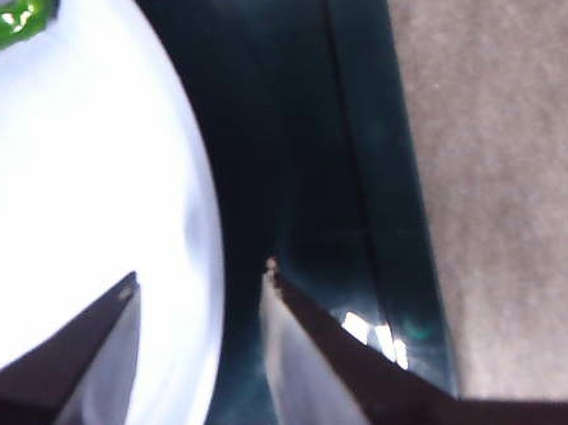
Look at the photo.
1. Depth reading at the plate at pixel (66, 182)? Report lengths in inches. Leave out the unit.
6.7
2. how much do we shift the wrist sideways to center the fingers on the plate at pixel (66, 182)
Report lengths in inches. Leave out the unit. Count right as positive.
-1.6
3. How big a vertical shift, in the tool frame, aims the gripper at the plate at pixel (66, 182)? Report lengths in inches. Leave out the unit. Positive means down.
-0.3
